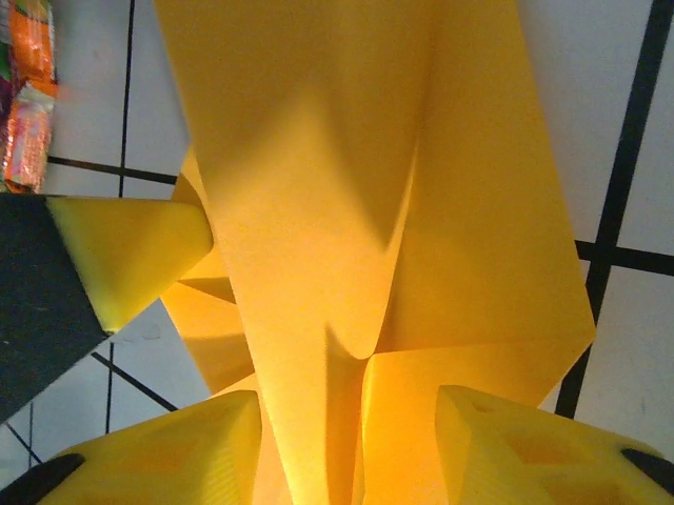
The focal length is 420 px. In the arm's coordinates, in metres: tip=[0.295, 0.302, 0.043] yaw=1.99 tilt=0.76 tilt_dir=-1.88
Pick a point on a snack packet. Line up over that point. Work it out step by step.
Snack packet: pixel (26, 95)
Where the gripper would land: (406, 379)
Error right in the picture ~ -0.199 m
Error up in the picture ~ 0.123 m
Picture right, in the arm's axes = (cos(yaw), sin(yaw)) = (cos(1.99), sin(1.99)) = (-0.407, 0.913)
Picture up, in the arm's axes = (-sin(yaw), cos(yaw)) = (-0.913, -0.407)
Move = error right * picture right + error up * picture up = -0.199 * (-0.407, 0.913) + 0.123 * (-0.913, -0.407) = (-0.031, -0.232) m
Target = tip + move = (0.295, 0.302) + (-0.031, -0.232) = (0.264, 0.070) m
Distance to move = sqrt((-0.031)**2 + (-0.232)**2) = 0.234 m
Lined up before moving (within 0.02 m)? 0.234 >= 0.02, so no
